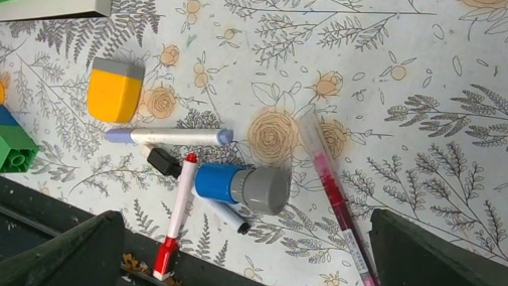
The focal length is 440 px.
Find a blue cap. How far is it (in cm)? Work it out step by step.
Position in the image: (216, 174)
Edges: (215, 199), (220, 165)
Apparent size = sqrt((220 - 215)^2 + (199 - 165)^2) = 34 px
Actual size: about 2.5 cm
Distance = focal length * actual size / apparent size = 440 * 2.5 / 34 = 32.4 cm
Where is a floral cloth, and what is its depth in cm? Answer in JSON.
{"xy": [465, 40], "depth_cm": 26.4}
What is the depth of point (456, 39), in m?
0.266
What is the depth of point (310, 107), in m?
0.309
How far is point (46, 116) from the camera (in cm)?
43.3
